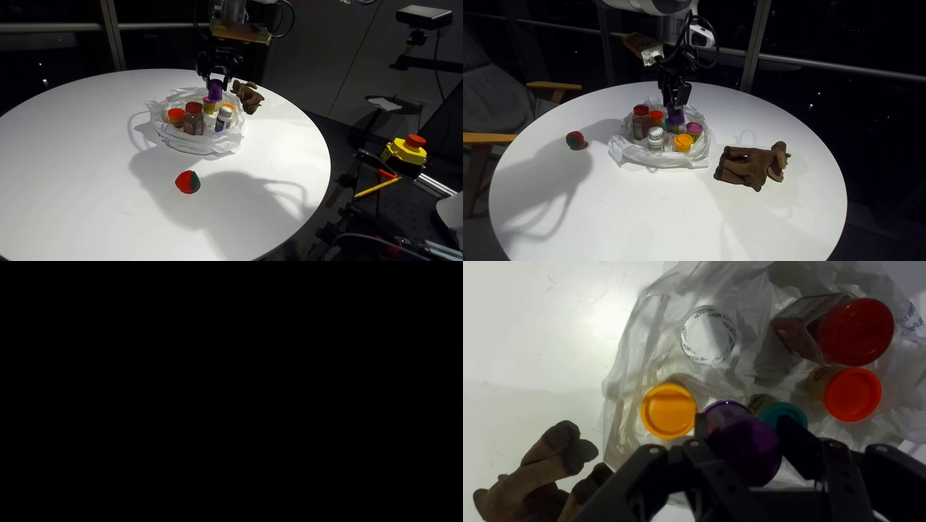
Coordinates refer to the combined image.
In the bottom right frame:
Would the white-capped bottle seen at 709,335 go between two walls 2 cm apart? Answer yes or no. No
